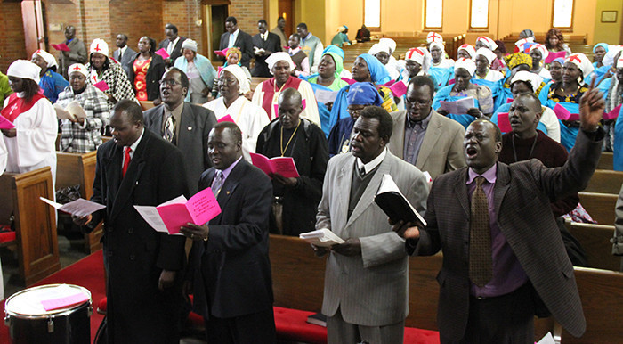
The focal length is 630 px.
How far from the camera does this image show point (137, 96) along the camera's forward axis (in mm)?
10484

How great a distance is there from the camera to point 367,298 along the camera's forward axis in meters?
3.13

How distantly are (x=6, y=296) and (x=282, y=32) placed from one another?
11950 millimetres

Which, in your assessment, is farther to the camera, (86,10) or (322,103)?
(86,10)

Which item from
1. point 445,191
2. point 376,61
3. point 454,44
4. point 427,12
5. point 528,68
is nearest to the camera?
point 445,191

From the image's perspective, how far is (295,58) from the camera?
34.6 feet

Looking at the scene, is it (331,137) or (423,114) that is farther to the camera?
(331,137)

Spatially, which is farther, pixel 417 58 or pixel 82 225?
pixel 417 58

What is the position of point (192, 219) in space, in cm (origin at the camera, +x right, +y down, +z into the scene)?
(-59, 23, 309)

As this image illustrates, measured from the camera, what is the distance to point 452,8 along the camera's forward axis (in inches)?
966

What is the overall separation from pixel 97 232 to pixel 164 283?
3311 mm

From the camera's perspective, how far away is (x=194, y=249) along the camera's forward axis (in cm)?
364

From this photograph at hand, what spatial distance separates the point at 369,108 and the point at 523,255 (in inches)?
42.1

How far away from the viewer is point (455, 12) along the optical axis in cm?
2453

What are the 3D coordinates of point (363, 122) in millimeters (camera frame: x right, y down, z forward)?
(266, -252, 3195)

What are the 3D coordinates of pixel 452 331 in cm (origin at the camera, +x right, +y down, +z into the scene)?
(65, 74, 289)

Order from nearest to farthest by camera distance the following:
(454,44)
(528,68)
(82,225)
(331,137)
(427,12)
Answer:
1. (82,225)
2. (331,137)
3. (528,68)
4. (454,44)
5. (427,12)

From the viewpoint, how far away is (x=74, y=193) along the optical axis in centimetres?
652

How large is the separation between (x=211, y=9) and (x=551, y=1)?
1359 cm

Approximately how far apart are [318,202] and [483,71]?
4.93 metres

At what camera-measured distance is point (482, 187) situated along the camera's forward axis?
2.90 m

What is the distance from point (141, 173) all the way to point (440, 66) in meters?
7.39

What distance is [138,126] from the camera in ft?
12.2
